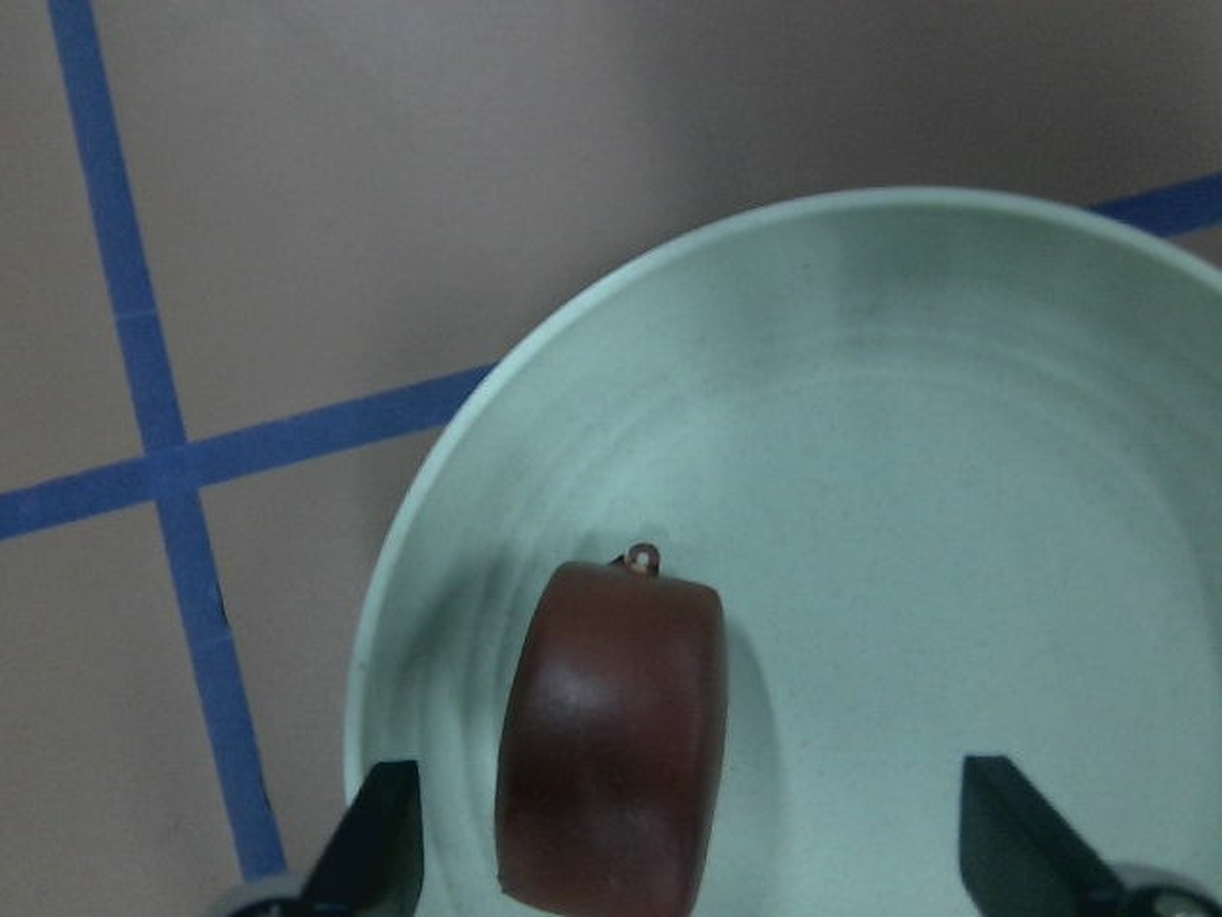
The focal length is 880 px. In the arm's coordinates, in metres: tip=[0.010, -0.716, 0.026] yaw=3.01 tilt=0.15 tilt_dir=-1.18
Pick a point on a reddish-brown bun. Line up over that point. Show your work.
Reddish-brown bun: pixel (611, 736)
Where the gripper would land: (684, 778)
Error right in the image ≈ -0.012 m
Error up in the image ≈ 0.014 m
Image right, in the arm's axes = (cos(yaw), sin(yaw)) = (cos(3.01), sin(3.01)) = (-0.991, 0.131)
Image up, in the arm's axes = (-sin(yaw), cos(yaw)) = (-0.131, -0.991)
Move = error right × image right + error up × image up = -0.012 × (-0.991, 0.131) + 0.014 × (-0.131, -0.991) = (0.010, -0.015) m
Target = tip + move = (0.010, -0.716) + (0.010, -0.015) = (0.020, -0.731) m
Distance to move = √(0.010² + (-0.015)²) = 0.018 m
Lined up before the move (within 0.02 m)? 0.018 < 0.02, so yes
